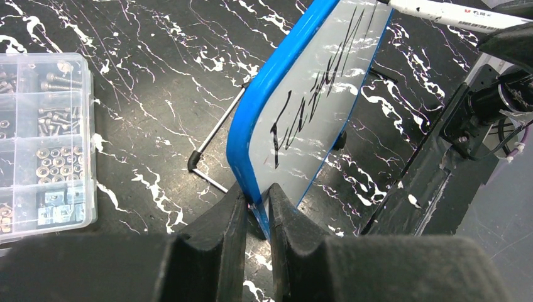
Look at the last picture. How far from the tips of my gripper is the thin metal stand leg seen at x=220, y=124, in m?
0.243 metres

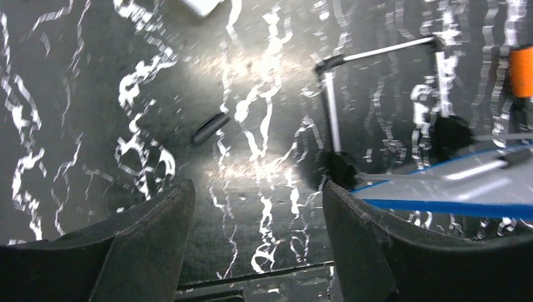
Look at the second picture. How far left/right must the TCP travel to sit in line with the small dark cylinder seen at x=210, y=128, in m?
0.047 metres to the left

